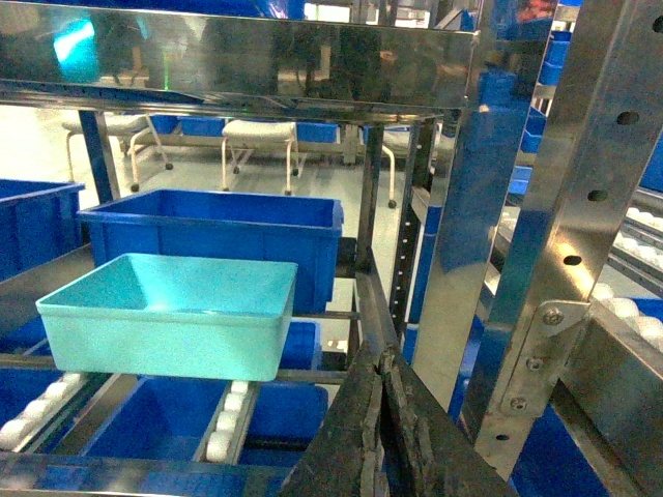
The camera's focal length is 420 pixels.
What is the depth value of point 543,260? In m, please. 0.286 m
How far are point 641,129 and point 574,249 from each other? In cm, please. 8.1 cm
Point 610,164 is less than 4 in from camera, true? nope
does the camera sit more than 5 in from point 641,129 yep
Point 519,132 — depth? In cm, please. 24.6 cm
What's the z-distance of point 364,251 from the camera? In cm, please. 100.6 cm
